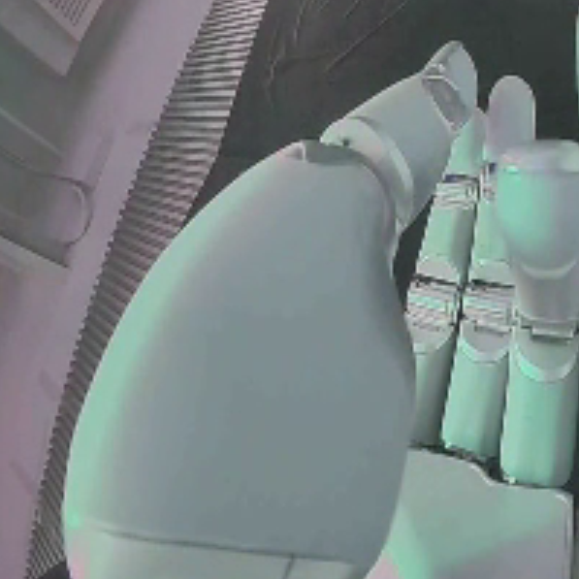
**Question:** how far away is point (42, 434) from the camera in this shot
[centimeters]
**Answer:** about 126.7 cm

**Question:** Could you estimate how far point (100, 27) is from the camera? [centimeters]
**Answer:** about 152.9 cm

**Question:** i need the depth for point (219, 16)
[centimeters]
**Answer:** about 128.0 cm

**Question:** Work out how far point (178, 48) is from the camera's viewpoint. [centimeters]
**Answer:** about 135.7 cm

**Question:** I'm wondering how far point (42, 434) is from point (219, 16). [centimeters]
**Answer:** about 134.5 cm

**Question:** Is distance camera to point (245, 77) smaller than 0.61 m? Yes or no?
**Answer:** no

